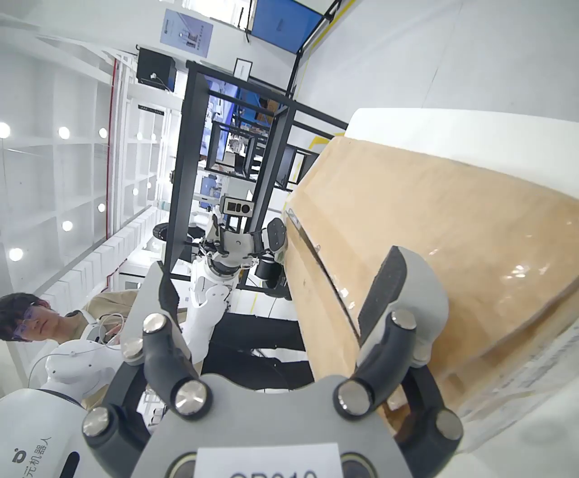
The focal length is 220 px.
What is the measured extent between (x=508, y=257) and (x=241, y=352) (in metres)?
0.998

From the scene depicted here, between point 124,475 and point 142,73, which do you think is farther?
point 142,73

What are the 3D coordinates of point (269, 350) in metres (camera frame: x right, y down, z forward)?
(-0.076, 0.529, 1.040)

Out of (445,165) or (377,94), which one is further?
(377,94)

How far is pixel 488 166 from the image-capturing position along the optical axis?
0.259 meters

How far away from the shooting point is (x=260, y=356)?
39.66 inches

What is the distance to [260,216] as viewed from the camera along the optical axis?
84.4cm

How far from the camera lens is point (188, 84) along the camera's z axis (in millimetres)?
653

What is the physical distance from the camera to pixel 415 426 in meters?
0.067

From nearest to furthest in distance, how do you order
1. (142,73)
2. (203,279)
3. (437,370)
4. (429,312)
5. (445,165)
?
(429,312)
(437,370)
(445,165)
(203,279)
(142,73)

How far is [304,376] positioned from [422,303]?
3.527ft

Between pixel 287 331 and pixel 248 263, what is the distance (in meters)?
0.739

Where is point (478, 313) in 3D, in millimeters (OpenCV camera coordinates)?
(91, 35, 98)

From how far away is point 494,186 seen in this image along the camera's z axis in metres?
0.114

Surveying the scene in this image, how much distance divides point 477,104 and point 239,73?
9.752ft

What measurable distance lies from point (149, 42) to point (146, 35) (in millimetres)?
89

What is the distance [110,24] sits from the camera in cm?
258.7

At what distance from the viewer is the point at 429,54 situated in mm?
1117

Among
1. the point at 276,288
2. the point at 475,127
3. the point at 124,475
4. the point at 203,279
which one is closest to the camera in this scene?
the point at 124,475

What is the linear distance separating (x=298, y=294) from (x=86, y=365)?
1.775 feet

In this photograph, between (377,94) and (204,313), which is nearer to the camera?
(204,313)

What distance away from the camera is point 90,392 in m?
0.475

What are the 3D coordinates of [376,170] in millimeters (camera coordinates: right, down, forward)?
(88, -65, 208)
